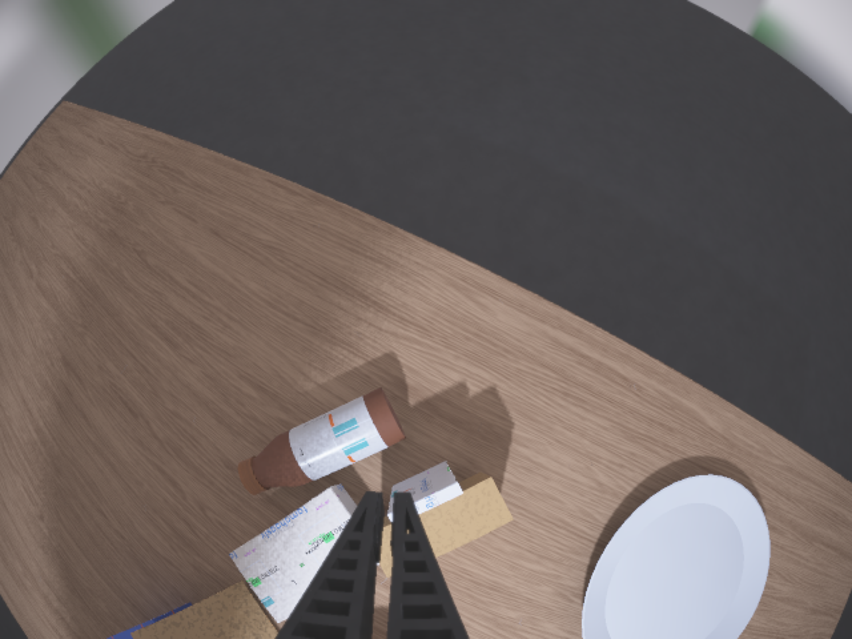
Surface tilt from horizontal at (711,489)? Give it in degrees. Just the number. 30
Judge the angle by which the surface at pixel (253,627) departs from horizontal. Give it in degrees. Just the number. 40
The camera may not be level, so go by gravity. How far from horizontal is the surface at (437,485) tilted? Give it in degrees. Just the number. 79
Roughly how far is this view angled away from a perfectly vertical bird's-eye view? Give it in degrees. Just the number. 20
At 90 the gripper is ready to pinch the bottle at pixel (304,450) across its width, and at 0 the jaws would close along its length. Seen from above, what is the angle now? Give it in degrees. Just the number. 26
